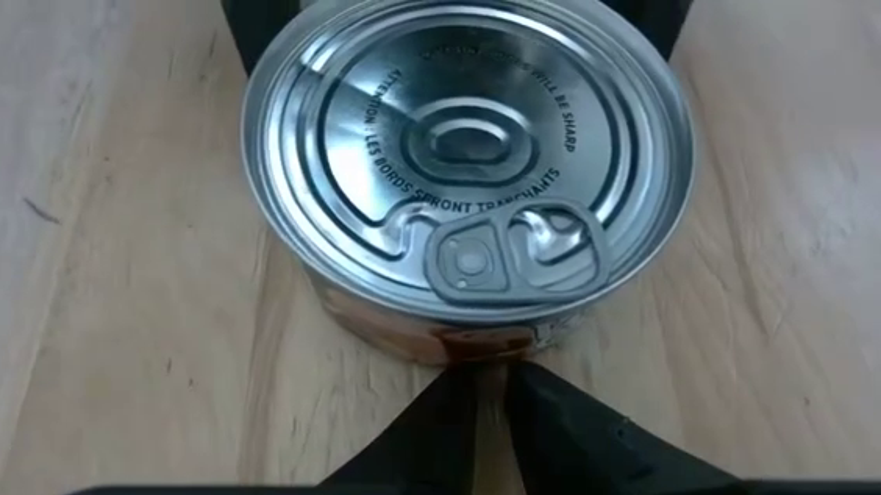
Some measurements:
**Question:** Alignment to the can, two components please: lateral and vertical. I need it in millimeters. No need to be exact.
**Answer:** Left: 5 mm, up: 49 mm.

